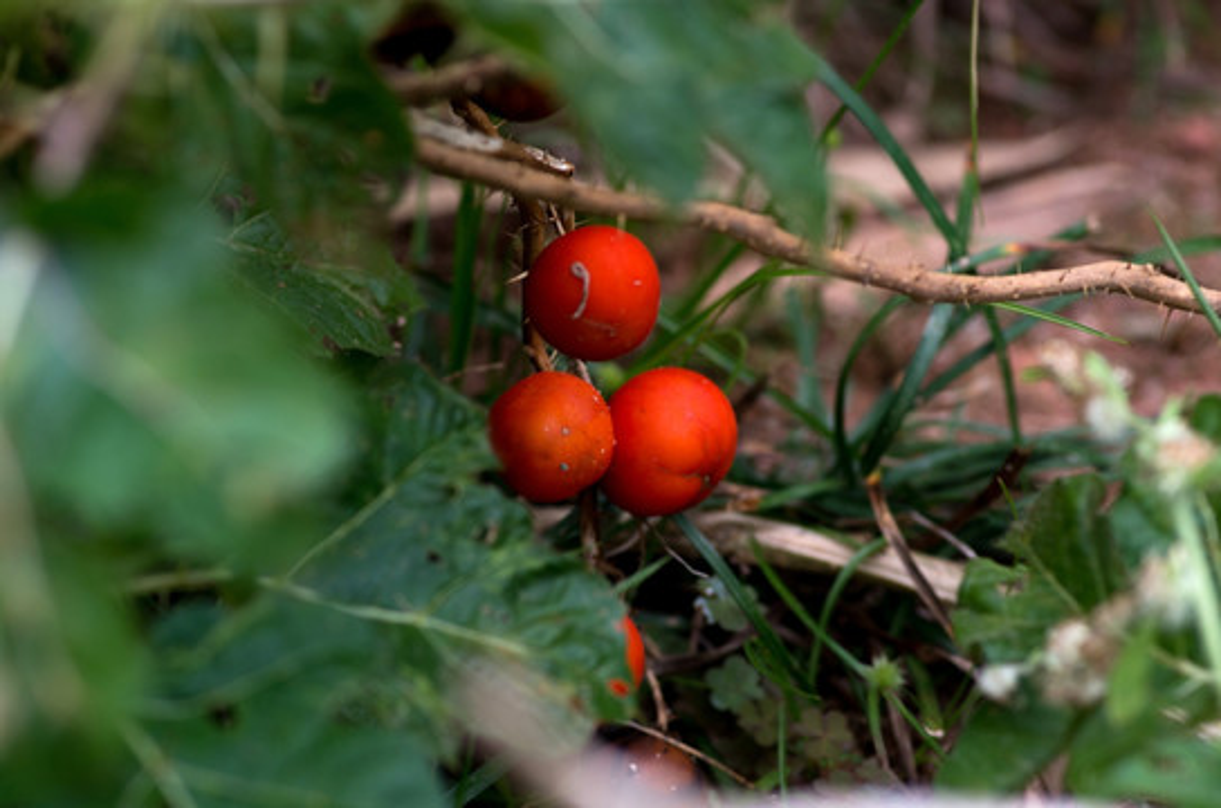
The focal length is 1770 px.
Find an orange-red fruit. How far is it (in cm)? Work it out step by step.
Location: (669, 441)
Opposite edges: (638, 515), (696, 373)
Apparent span = √((696 − 638)² + (515 − 373)²) = 153 px
True span ≈ 2.9 cm
Distance from the camera = focal length × true span ÷ apparent span = 1770 × 2.9 ÷ 153 = 33.5 cm
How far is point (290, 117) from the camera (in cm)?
26.1
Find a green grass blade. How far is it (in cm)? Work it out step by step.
Location: (892, 151)
Opposite edges: (815, 54), (966, 250)
Apparent span = √((966 − 815)² + (250 − 54)²) = 247 px
True span ≈ 5.4 cm
Distance from the camera = focal length × true span ÷ apparent span = 1770 × 5.4 ÷ 247 = 38.7 cm
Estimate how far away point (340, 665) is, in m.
0.259
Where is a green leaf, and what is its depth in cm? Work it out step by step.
Location: (326, 288)
Opposite edges: (227, 241), (393, 322)
Apparent span = √((393 − 227)² + (322 − 241)²) = 185 px
True span ≈ 3.5 cm
Distance from the camera = focal length × true span ÷ apparent span = 1770 × 3.5 ÷ 185 = 33.5 cm
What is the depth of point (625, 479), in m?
0.332
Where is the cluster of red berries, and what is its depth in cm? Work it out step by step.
Location: (638, 418)
Opposite edges: (566, 234), (645, 515)
Apparent span = √((645 − 566)² + (515 − 234)²) = 292 px
True span ≈ 5.3 cm
Distance from the camera = focal length × true span ÷ apparent span = 1770 × 5.3 ÷ 292 = 32.1 cm
